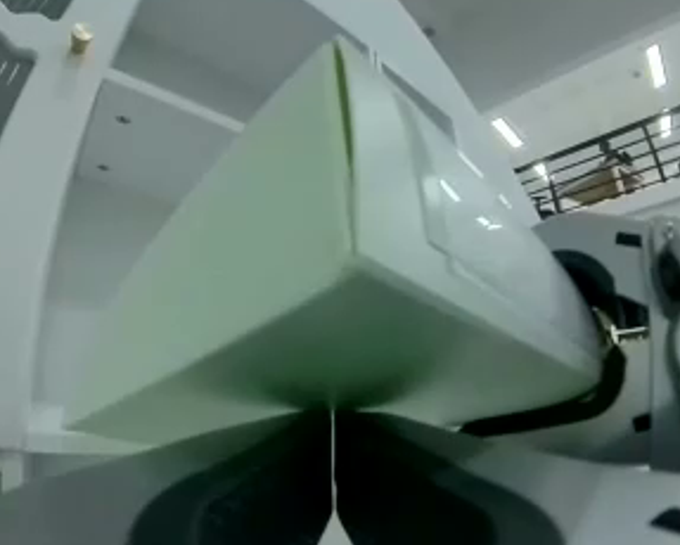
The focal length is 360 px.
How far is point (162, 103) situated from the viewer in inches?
11.97

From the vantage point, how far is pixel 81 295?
415mm

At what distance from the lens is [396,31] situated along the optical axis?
126.6cm

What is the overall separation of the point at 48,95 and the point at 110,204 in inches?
10.39

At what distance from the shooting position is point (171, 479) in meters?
0.051

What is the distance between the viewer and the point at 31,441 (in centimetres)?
19.1

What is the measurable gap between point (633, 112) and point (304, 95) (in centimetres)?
593.6

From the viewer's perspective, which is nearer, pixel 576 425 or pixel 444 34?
pixel 576 425

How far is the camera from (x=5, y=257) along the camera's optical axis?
0.189m

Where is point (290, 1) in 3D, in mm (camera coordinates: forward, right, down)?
(482, -79, -442)

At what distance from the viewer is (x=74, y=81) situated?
9.14 inches

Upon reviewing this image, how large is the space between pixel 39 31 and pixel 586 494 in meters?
0.411

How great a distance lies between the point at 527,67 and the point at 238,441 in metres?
5.289

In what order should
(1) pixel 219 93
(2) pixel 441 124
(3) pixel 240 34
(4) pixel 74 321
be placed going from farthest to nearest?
(2) pixel 441 124 → (1) pixel 219 93 → (3) pixel 240 34 → (4) pixel 74 321

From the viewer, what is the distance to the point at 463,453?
0.209 ft

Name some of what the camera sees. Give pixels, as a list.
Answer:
- box (323, 266)

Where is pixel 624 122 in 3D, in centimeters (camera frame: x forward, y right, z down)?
(397.7, 399.8, -198.4)

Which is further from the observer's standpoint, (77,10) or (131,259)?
(131,259)
